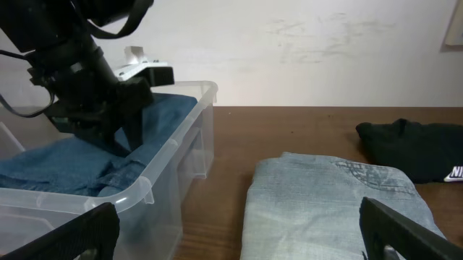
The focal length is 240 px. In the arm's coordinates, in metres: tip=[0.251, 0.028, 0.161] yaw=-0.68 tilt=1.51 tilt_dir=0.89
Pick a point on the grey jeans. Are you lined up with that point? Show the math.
Grey jeans: at (309, 188)
Where the gripper would land if lowered straight down: below the picture
Offset right in the picture ≈ 0.085 m
Offset up in the picture ≈ 0.140 m
Picture right, in the arm's axes = (cos(yaw), sin(yaw)) = (cos(-0.68), sin(-0.68)) = (0.778, -0.629)
Picture up, in the arm's axes = (-sin(yaw), cos(yaw)) = (0.629, 0.778)
Move = offset right * picture right + offset up * picture up = 0.085 * (0.778, -0.629) + 0.140 * (0.629, 0.778) = (0.154, 0.055) m
Target = tip + move = (0.251, 0.028) + (0.154, 0.055) = (0.405, 0.083) m
Length of the move = sqrt(0.154^2 + 0.055^2) = 0.164 m
Lined up (within 0.02 m)? 0.164 >= 0.02, so no
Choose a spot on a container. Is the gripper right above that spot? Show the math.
Container: at (36, 211)
Where the gripper would land if lowered straight down: below the picture
Offset right in the picture ≈ -0.171 m
Offset up in the picture ≈ 0.074 m
Picture right, in the arm's axes = (cos(yaw), sin(yaw)) = (cos(-0.68), sin(-0.68)) = (0.778, -0.629)
Picture up, in the arm's axes = (-sin(yaw), cos(yaw)) = (0.629, 0.778)
Move = offset right * picture right + offset up * picture up = -0.171 * (0.778, -0.629) + 0.074 * (0.629, 0.778) = (-0.086, 0.165) m
Target = tip + move = (0.251, 0.028) + (-0.086, 0.165) = (0.165, 0.193) m
Length of the move = sqrt((-0.086)^2 + 0.165^2) = 0.186 m
Lined up (within 0.02 m)? 0.186 >= 0.02, so no
